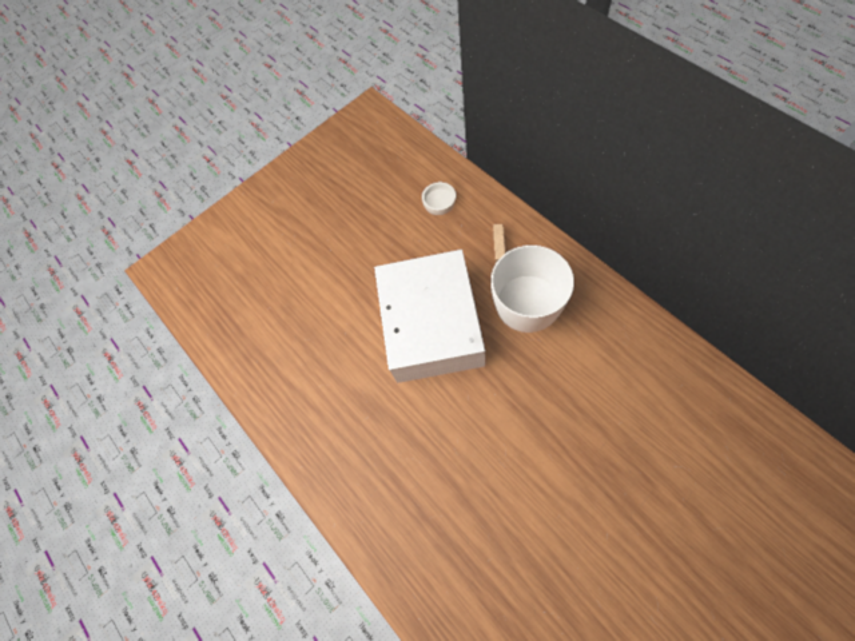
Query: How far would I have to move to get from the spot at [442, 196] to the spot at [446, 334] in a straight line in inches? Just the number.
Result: 11.3
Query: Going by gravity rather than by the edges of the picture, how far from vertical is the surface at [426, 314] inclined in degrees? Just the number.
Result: 90
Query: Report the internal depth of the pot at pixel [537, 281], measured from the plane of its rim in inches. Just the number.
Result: 2.9
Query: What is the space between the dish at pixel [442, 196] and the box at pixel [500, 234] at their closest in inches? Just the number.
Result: 3.2
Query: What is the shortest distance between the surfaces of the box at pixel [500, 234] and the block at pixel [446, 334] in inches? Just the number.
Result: 2.0
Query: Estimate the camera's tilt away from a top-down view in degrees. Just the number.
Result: 24
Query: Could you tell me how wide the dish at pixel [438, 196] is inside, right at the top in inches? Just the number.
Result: 2.0
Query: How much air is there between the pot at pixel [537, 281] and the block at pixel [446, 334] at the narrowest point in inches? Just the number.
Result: 1.2
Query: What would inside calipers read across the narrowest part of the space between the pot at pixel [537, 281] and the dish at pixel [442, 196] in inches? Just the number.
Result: 6.3
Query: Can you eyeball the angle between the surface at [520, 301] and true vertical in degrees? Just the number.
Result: 90
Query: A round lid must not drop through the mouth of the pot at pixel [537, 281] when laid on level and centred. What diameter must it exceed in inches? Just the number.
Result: 4.3
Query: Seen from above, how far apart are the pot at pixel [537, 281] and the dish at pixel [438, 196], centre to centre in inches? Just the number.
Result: 9.5
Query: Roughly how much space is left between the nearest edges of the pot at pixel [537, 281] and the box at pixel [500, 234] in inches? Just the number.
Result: 1.0
